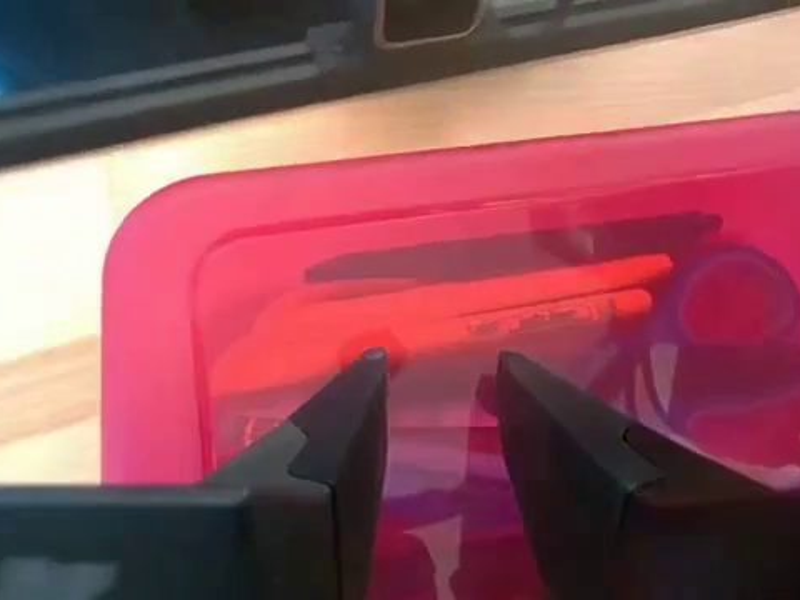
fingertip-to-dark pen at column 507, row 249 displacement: 2.0 centimetres right, then 1.9 centimetres up, then 4.0 centimetres forward
